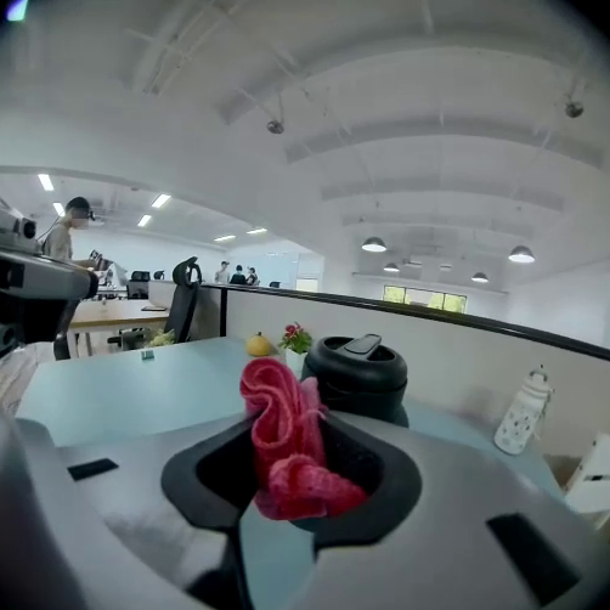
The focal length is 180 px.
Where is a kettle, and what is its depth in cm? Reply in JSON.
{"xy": [359, 370], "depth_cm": 12.6}
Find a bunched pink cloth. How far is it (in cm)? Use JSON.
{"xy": [287, 448], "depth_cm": 7.7}
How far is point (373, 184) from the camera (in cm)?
327.2
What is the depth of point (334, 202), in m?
4.108
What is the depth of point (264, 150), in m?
2.540
